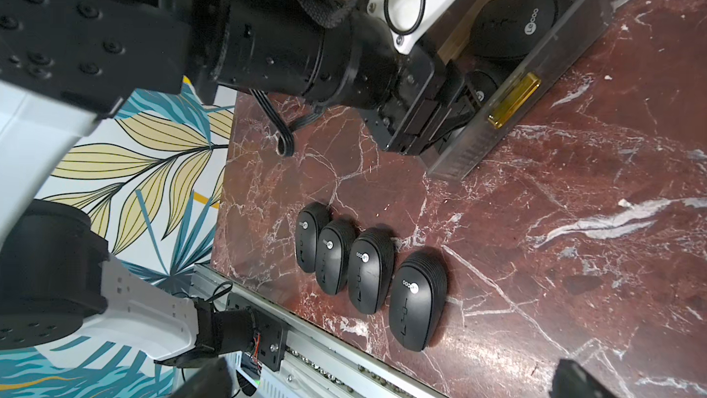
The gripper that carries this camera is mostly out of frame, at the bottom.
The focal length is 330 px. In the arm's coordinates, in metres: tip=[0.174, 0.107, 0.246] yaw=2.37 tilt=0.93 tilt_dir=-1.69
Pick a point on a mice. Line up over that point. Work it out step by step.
Mice: at (339, 234)
Spot straight below the gripper: (570, 308)
Offset right in the picture: about -0.262 m
Offset up in the picture: about 0.070 m
Picture right, in the arm's axes = (cos(yaw), sin(yaw)) = (cos(2.37), sin(2.37)) = (-0.717, 0.697)
Picture up, in the arm's axes = (-sin(yaw), cos(yaw)) = (-0.697, -0.717)
Move = offset right * picture right + offset up * picture up = -0.262 * (-0.717, 0.697) + 0.070 * (-0.697, -0.717) = (0.139, -0.233) m
Goal = tip + move = (0.174, 0.107) + (0.139, -0.233) = (0.313, -0.126) m
Distance to move = sqrt(0.139^2 + (-0.233)^2) = 0.271 m
Lined up to begin with (within 0.02 m)? 0.271 >= 0.02, so no
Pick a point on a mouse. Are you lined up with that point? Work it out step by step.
Mouse: at (420, 279)
Spot straight below the gripper: (570, 308)
Offset right in the picture: about -0.132 m
Offset up in the picture: about 0.020 m
Picture right, in the arm's axes = (cos(yaw), sin(yaw)) = (cos(2.37), sin(2.37)) = (-0.717, 0.697)
Picture up, in the arm's axes = (-sin(yaw), cos(yaw)) = (-0.697, -0.717)
Move = offset right * picture right + offset up * picture up = -0.132 * (-0.717, 0.697) + 0.020 * (-0.697, -0.717) = (0.081, -0.106) m
Goal = tip + move = (0.174, 0.107) + (0.081, -0.106) = (0.255, 0.001) m
Distance to move = sqrt(0.081^2 + (-0.106)^2) = 0.133 m
Lined up (within 0.02 m)? 0.133 >= 0.02, so no
